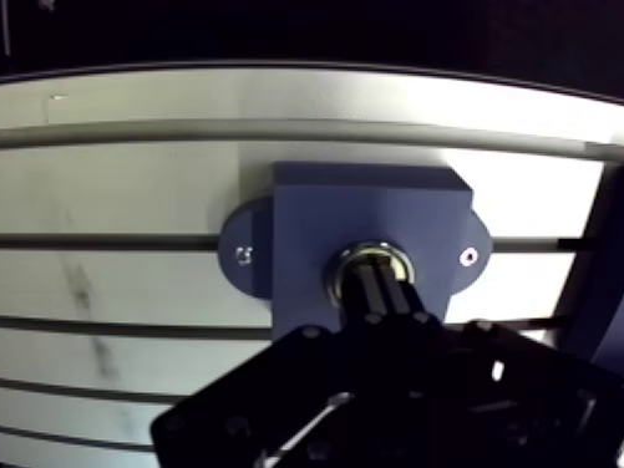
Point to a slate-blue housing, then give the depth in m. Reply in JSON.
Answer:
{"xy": [313, 224], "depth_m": 0.173}

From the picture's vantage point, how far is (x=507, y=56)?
175mm

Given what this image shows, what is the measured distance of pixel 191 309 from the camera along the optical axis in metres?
0.22

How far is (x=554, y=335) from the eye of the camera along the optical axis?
246 mm

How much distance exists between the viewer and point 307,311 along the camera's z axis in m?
0.19

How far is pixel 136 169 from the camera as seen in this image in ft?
0.60

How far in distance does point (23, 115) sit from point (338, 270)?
0.14 metres

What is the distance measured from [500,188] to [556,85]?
2.10 inches

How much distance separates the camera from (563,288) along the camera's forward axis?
0.23m

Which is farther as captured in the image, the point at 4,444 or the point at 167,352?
the point at 4,444

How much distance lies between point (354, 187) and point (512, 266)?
0.339 feet

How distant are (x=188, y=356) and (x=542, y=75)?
0.698ft

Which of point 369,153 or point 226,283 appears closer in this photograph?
point 369,153

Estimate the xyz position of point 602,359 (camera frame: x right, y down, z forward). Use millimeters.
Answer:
(178, 75, 246)

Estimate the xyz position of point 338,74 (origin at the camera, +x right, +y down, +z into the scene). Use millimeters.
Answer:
(10, -60, 172)

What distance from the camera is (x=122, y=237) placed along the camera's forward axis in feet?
0.67

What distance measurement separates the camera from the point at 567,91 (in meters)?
0.18

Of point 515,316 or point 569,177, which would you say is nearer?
point 569,177

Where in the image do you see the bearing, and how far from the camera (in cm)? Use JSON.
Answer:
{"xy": [373, 249], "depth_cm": 17.5}
